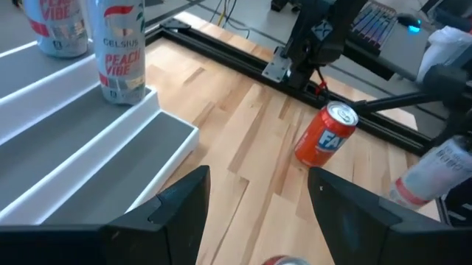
Query: The blue can @ <54, 15> - up or down from the gripper axis in the wrist image? Reply in plain English.
Result: In the camera picture, the jaws need to travel toward the blue can @ <54, 15> by going up.
Query: Compute the distance along the gripper's forward axis from the finger tips to the blue can @ <54, 15>. Use cm. Reply in plain English.
Result: The along-axis distance from the fingertips to the blue can @ <54, 15> works out to 20.5 centimetres.
Query: what depth is the orange can @ <332, 127> at
Use cm. Reply in plain English.
Result: From the viewpoint of this photo, the orange can @ <332, 127> is 37.5 centimetres away.
Query: Where does the blue can @ <54, 15> sit, left or right, with respect to the gripper? Reply in plain English.
Result: With respect to the fingers, the blue can @ <54, 15> is located on the left.
